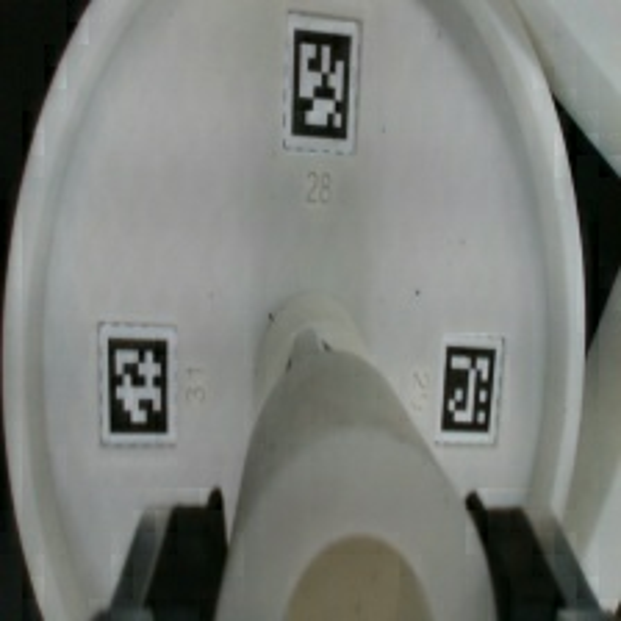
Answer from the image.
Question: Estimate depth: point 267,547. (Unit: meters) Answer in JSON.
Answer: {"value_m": 0.067}

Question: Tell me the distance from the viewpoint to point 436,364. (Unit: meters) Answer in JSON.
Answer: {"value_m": 0.174}

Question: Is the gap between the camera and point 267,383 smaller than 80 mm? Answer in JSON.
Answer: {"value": false}

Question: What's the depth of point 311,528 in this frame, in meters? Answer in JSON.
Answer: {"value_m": 0.066}

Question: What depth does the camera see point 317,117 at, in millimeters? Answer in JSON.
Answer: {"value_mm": 157}

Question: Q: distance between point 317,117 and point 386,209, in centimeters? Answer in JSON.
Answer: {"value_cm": 3.2}

